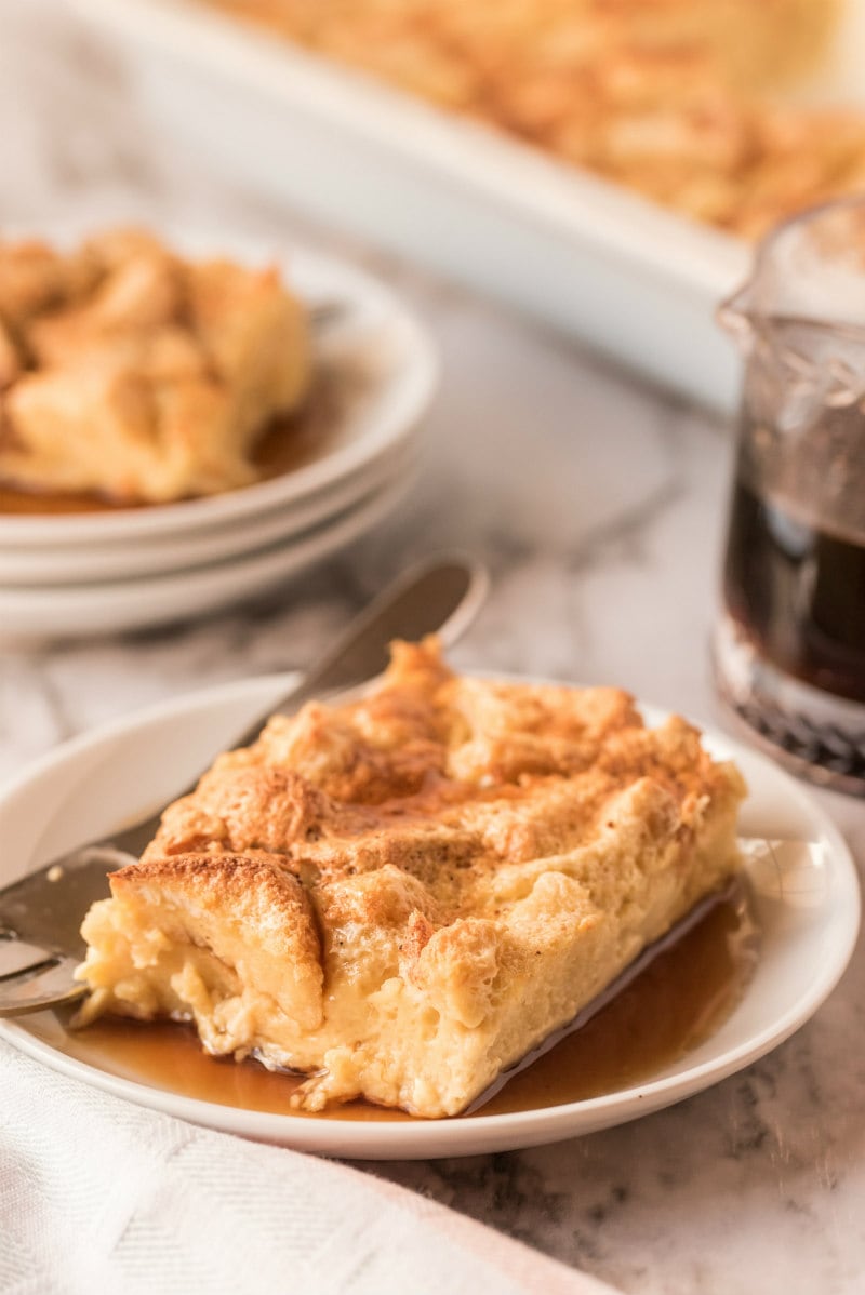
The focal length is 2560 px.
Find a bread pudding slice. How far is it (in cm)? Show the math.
Pixel: (416, 883)
Endpoints: (90, 982), (742, 785)
Span in the image = sqrt((742 - 90)^2 + (982 - 785)^2) = 681 px
Physical span: about 10.5 cm
Distance = focal length * physical span / span in the image = 2560 * 10.5 / 681 = 39.5 cm
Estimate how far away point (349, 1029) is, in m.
0.381
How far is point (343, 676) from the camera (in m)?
0.481
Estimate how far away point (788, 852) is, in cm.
43.4
